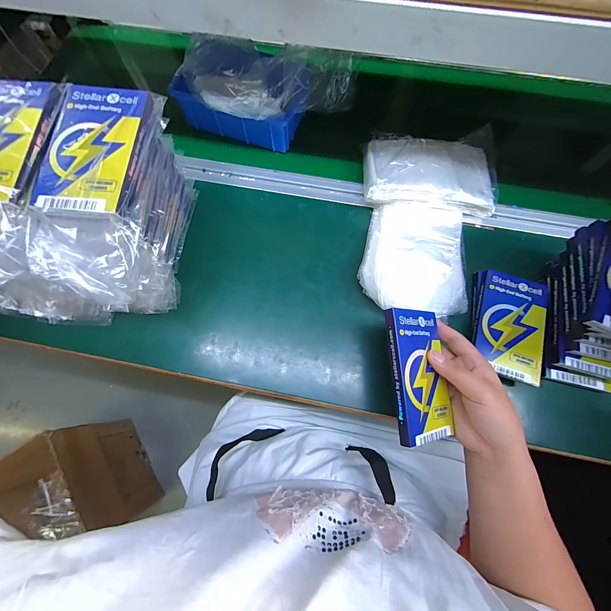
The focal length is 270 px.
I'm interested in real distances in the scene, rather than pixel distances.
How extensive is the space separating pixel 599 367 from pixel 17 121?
2.112 ft

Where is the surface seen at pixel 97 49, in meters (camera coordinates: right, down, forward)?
(-0.463, -0.571, 0.609)

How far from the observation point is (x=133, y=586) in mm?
167

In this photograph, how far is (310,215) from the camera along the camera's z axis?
0.41 m

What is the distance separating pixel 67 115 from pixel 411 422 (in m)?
0.43

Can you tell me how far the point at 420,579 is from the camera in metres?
0.20

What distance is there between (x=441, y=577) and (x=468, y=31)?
17.58 inches

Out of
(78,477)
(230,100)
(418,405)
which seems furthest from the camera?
(78,477)

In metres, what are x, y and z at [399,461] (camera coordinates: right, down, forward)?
(0.142, 0.235, 0.413)

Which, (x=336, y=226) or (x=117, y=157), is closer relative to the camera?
(x=117, y=157)

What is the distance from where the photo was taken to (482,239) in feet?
1.34

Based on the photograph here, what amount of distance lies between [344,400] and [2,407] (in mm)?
1349

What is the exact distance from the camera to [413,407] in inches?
10.45

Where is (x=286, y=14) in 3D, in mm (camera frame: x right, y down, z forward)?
(-18, -271, 254)

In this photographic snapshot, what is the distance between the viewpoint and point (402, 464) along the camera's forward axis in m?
0.41

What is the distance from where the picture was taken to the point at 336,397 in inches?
13.34

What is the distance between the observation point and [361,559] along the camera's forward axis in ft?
0.64

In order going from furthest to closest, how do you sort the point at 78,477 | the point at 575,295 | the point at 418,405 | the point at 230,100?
the point at 78,477
the point at 230,100
the point at 575,295
the point at 418,405

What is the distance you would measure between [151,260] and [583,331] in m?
0.48

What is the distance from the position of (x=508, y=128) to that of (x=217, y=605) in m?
0.88

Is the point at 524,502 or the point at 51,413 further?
the point at 51,413

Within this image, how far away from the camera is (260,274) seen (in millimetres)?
389

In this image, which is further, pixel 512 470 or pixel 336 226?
pixel 336 226
